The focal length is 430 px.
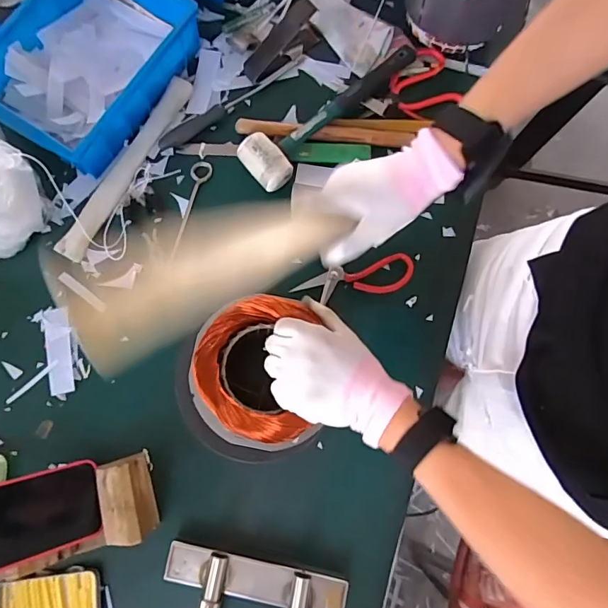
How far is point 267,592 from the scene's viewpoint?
1.564 ft

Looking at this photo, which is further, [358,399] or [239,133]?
[239,133]

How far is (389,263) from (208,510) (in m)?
0.377

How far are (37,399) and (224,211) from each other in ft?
1.112

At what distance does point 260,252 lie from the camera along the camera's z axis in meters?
0.364

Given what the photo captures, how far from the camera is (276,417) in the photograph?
399mm

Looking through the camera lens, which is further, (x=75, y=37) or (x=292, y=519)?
(x=75, y=37)

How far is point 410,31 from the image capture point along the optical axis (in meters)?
0.633

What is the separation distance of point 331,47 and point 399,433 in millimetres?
543

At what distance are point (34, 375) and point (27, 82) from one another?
1.279 ft

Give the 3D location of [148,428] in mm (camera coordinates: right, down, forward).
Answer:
(-199, 158, 548)

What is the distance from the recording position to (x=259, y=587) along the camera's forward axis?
1.565 feet

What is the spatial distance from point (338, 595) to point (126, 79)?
704 millimetres

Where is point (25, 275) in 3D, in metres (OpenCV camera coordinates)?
(-0.372, -0.039, 0.552)

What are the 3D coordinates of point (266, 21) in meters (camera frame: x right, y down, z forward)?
(-0.057, -0.421, 0.625)

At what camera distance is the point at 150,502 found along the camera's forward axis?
484mm

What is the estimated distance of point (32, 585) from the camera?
0.482 m

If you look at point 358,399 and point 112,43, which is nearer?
point 358,399

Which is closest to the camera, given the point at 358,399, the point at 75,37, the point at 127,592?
the point at 358,399

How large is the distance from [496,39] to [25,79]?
2.113 ft

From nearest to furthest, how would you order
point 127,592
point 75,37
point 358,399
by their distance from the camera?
point 358,399 → point 127,592 → point 75,37

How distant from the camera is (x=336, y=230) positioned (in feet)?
1.243

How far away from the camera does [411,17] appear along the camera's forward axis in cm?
62.3
